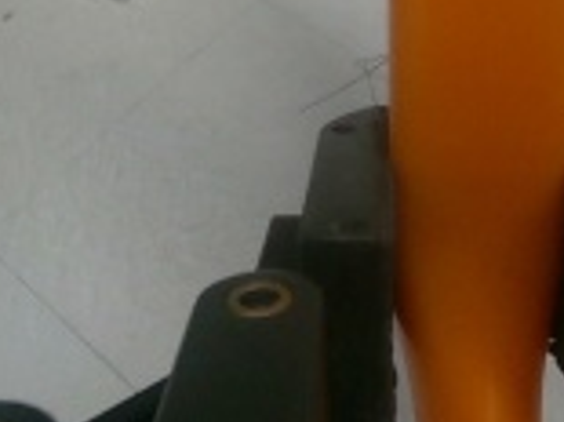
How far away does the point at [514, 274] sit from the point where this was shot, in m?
~0.09 meters
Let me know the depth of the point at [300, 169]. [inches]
~7 inches
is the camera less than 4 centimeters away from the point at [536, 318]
nope
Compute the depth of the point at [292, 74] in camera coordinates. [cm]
~20 centimeters
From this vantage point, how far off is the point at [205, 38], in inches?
~8 inches
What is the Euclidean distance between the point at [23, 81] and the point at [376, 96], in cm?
~9 centimeters
